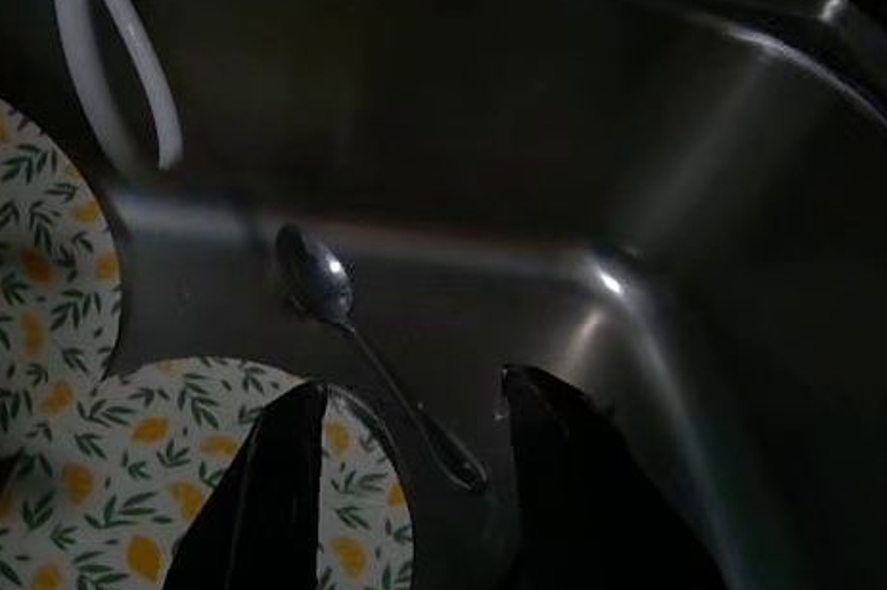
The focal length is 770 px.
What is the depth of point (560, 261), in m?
0.475
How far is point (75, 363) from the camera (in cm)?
37.0
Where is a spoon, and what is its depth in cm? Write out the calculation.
Position in the image: (313, 274)
Opposite edges: (278, 232), (484, 489)
Apparent span = √((484 − 278)² + (489 − 232)²) = 329 px
Actual span ≈ 18.3 cm
Depth = focal length × actual span ÷ apparent span = 770 × 18.3 ÷ 329 = 42.8 cm
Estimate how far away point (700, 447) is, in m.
0.412
